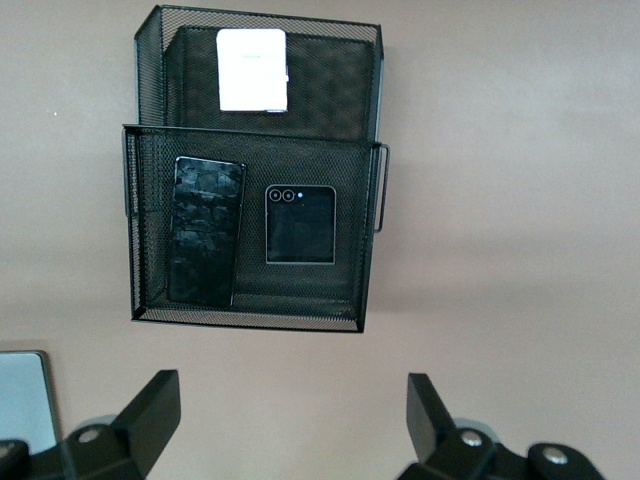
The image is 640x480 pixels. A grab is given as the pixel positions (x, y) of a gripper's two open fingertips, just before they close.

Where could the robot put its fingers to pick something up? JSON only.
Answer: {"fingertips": [[217, 75], [294, 75]]}

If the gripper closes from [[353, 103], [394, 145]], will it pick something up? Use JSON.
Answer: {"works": false, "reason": "blocked"}

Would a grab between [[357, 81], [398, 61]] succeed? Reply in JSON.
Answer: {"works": true}

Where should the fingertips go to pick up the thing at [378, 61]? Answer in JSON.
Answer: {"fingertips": [[362, 76], [391, 63]]}

